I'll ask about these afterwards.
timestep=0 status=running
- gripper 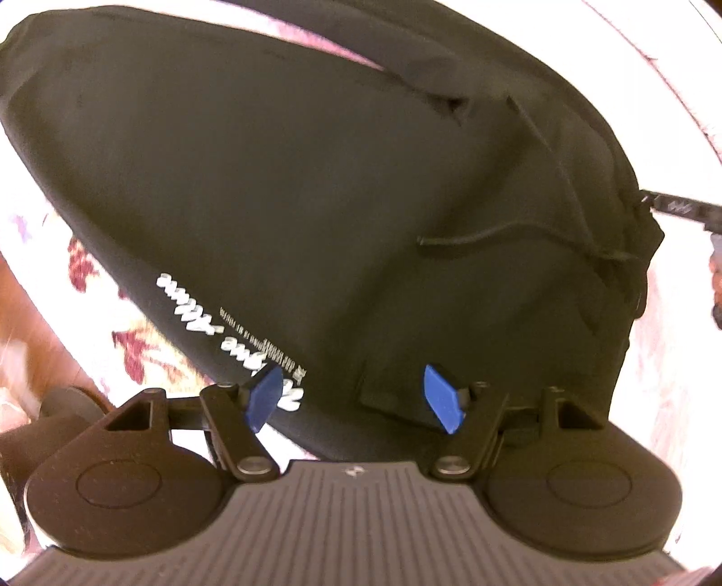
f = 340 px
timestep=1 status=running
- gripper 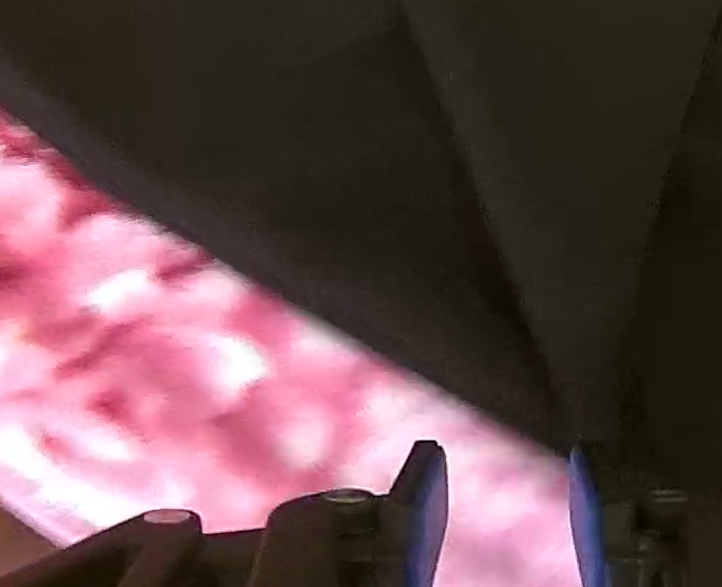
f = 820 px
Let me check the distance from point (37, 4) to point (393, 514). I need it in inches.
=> Looks like 7.9 inches.
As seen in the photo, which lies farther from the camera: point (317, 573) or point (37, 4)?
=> Point (37, 4) sits farther back.
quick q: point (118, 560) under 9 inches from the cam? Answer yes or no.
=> Yes.
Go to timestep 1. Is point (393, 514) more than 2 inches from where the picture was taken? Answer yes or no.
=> Yes.
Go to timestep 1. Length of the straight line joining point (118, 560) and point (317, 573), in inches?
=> My estimate is 0.9 inches.
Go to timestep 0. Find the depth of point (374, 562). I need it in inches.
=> Around 1.5 inches.
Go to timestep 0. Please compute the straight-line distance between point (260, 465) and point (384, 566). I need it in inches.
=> 1.4 inches
